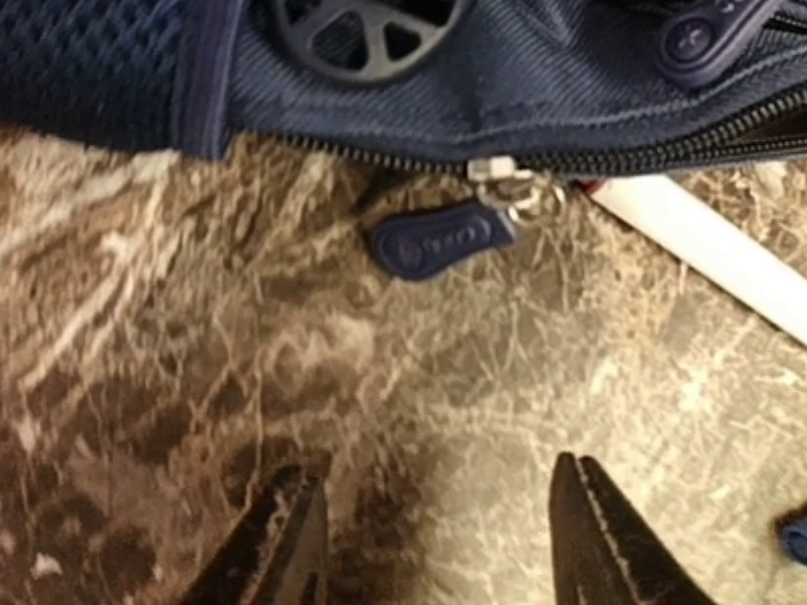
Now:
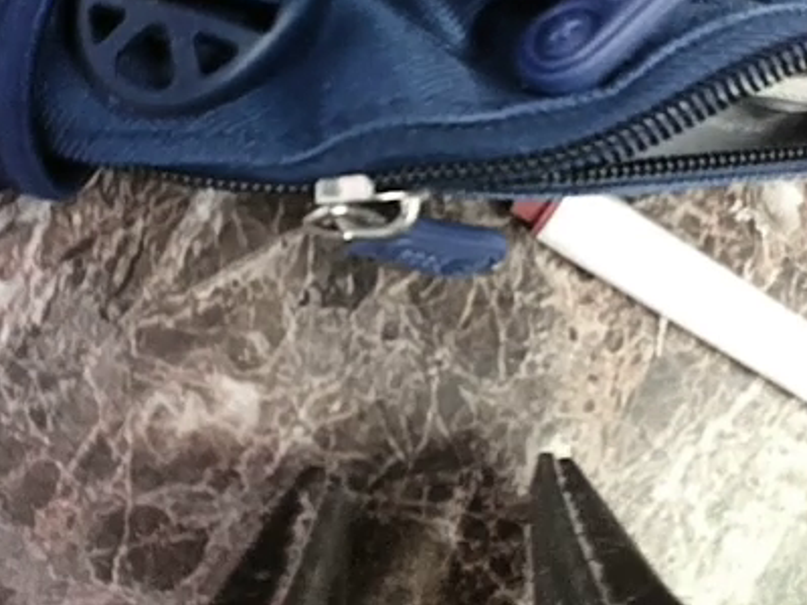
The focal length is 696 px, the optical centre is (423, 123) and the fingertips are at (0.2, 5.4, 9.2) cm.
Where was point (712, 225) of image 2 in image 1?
[718, 191]
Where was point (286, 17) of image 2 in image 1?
[455, 12]
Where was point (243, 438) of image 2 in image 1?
[361, 368]
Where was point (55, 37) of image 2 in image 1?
[248, 16]
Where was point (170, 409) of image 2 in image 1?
[295, 347]
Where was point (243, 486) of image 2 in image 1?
[362, 410]
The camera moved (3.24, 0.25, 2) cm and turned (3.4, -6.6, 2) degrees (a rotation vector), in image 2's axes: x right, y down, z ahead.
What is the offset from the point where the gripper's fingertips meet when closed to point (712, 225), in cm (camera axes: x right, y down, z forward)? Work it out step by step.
Match in image 1: (718, 191)
Lens distortion: large, but it mostly cancels out here
Corrected for the turn = (718, 191) rotated by (-3.4, 6.6, -2) degrees = (824, 226)
Shift in x = 824 - 712 = 112 px
Pixels from centre = 824 - 423 = 401 px
Depth = (focal length * move right - pixels from centre * move ahead) / shift = (696 * 3.24 - 401 * 2) / 112 = (2255.04 - 802) / 112 = 1453.04 / 112 = 13.0 cm
Right of the camera: about 5.8 cm
Down from the camera: about 2.0 cm
From the fingertips = (right, down, depth) - fingertips = (5.8, 2.0, 13.0) - (0.2, 5.4, 9.2) = (5.6, -3.4, 3.8) cm
Would the fingertips close on that exact spot? no
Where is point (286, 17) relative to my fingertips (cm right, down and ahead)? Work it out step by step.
Match in image 1: (455, 12)
Lens distortion: small
Corrected for the turn = (455, 12) rotated by (-3.4, 6.6, -2) degrees = (532, 51)
Shift in x = 532 - 286 = 246 px
Pixels from centre = 532 - 423 = 109 px
Depth = (focal length * move right - pixels from centre * move ahead) / shift = (696 * 3.24 - 109 * 2) / 246 = (2255.04 - 218) / 246 = 2037.04 / 246 = 8.3 cm
Right of the camera = (x - centre x) * depth / focal length = (286 - 423) * 8.3 / 696 = -1.6 cm
Down from the camera = (y - centre y) * depth / focal length = (17 - 123) * 8.3 / 696 = -1.3 cm
From the fingertips = (right, down, depth) - fingertips = (-1.6, -1.3, 8.3) - (0.2, 5.4, 9.2) = (-1.8, -6.7, -0.9) cm
Would the fingertips close on that exact spot? no
